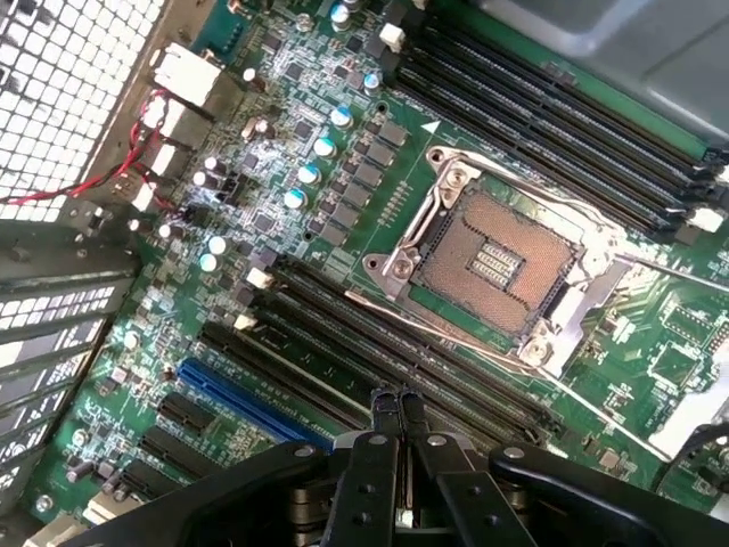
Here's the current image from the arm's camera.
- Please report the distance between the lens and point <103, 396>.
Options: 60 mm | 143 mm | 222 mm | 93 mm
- 222 mm
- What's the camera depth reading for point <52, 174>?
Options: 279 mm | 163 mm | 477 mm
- 163 mm
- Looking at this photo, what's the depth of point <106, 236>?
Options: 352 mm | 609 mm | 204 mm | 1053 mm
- 204 mm
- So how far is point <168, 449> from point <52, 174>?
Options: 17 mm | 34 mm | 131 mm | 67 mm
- 131 mm
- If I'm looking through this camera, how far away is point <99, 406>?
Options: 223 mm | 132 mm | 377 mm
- 223 mm
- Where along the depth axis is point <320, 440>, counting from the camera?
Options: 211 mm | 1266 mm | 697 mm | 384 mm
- 211 mm
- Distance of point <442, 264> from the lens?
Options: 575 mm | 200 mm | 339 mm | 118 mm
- 200 mm
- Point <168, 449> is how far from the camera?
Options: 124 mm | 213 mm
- 213 mm
